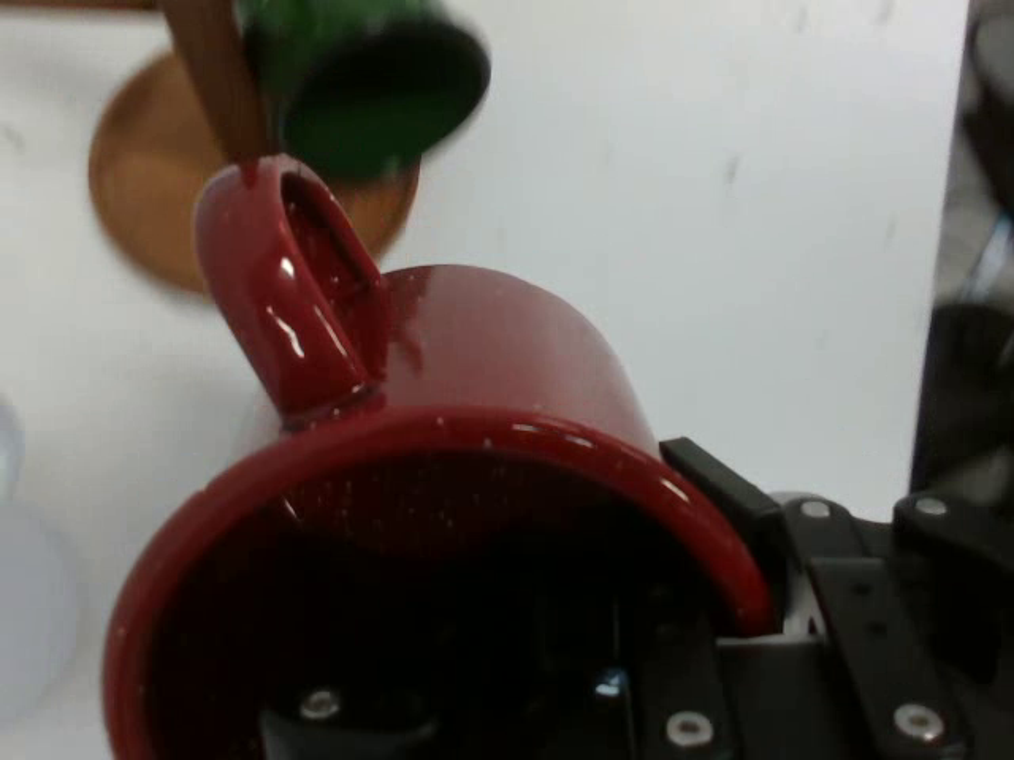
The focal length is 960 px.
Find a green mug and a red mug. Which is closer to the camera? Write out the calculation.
Green mug: pixel (368, 83), depth: about 40.3 cm
Red mug: pixel (498, 439), depth: about 12.1 cm
Compare the depths: 12.1 < 40.3
Closer: red mug
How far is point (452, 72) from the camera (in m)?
0.38
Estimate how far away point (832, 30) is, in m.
0.50
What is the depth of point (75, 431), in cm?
41.8
